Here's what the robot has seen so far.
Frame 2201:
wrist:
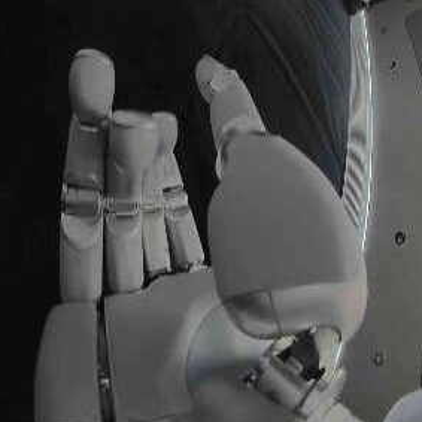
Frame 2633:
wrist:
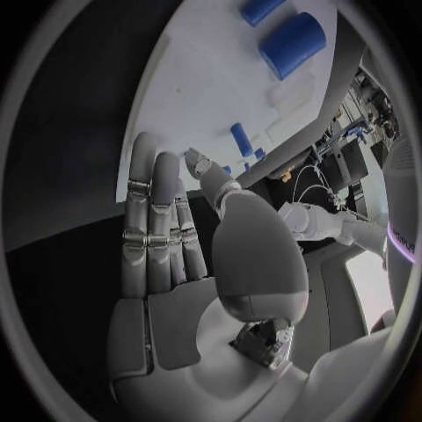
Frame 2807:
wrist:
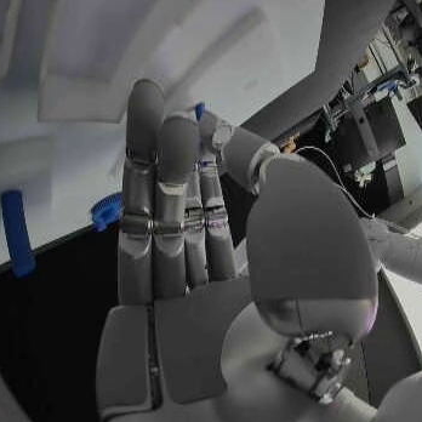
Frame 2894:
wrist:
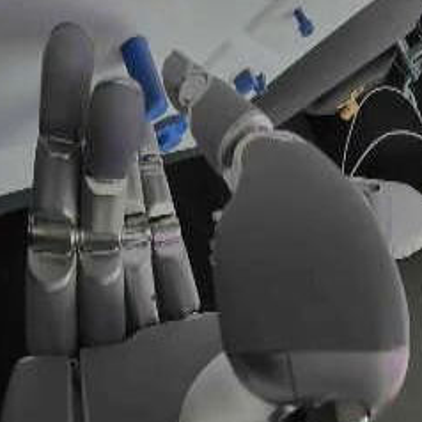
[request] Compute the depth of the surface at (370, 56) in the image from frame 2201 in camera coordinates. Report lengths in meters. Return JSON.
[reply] {"answer_m": 1.59}
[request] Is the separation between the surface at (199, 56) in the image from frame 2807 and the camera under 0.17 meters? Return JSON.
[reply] {"answer": true}
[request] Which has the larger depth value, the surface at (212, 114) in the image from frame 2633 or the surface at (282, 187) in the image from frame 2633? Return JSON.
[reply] {"answer": "surface at (282, 187) in the image from frame 2633"}
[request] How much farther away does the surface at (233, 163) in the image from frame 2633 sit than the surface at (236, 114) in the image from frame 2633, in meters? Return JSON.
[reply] {"answer_m": 0.16}
